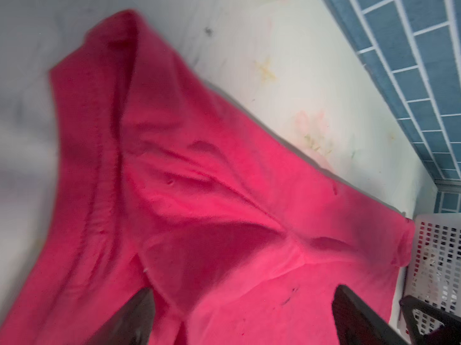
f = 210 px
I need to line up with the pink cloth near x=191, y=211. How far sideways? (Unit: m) Left by 0.034 metres
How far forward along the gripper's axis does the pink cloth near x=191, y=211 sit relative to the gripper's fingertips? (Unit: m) 0.061 metres
